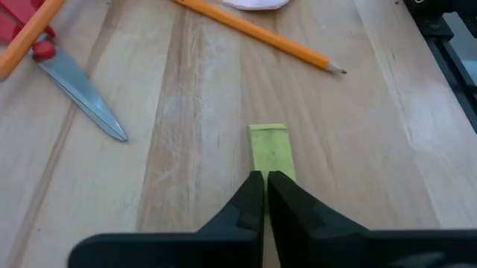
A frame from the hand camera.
Q: Is the list [the scissors at 27,15, the orange pencil at 277,41] already sorted by image x from smallest to largest, with x growing rightward?
A: Yes
Q: If the gripper visits the scissors at 27,15 and then comes home, is the outward part of the trip rightward as seen from the wrist camera?
A: No
